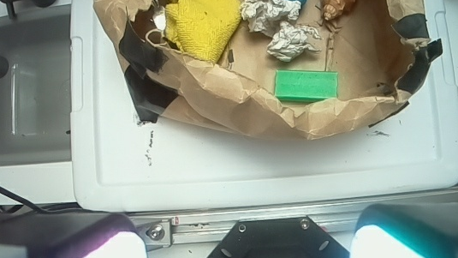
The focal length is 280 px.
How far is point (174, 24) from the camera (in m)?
0.27
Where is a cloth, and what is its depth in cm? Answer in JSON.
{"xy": [199, 11], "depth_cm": 26.1}
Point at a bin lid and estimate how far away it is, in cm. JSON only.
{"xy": [263, 157], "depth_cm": 29.0}
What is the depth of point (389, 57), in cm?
26.7
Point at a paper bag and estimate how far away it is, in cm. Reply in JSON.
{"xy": [238, 97], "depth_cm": 17.9}
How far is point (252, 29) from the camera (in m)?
0.27
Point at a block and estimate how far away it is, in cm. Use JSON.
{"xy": [306, 87], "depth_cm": 27.5}
